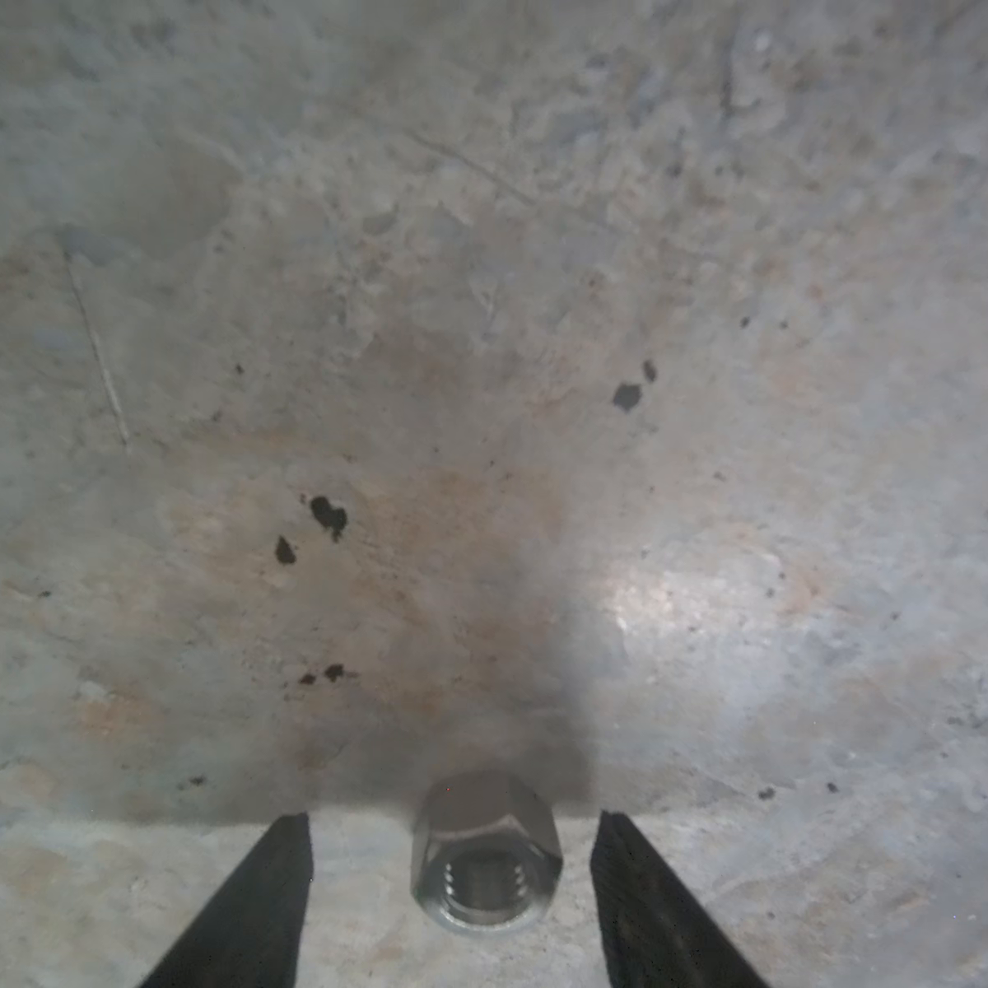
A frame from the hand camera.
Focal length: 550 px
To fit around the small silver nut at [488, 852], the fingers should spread 26 millimeters.
